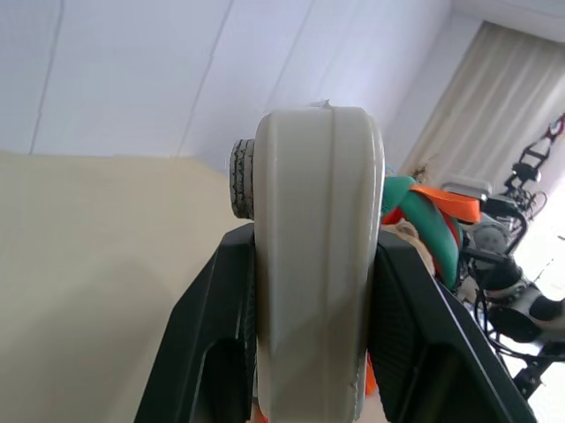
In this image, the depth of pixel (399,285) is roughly 6.5 centimetres.
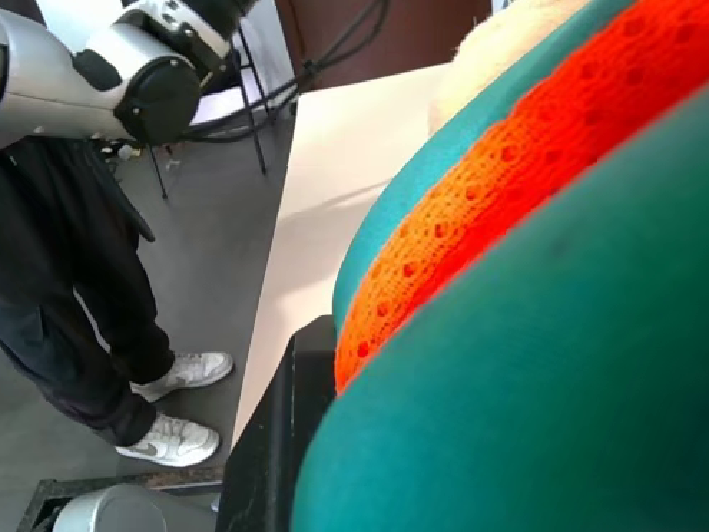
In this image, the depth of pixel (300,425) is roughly 6.8 centimetres.
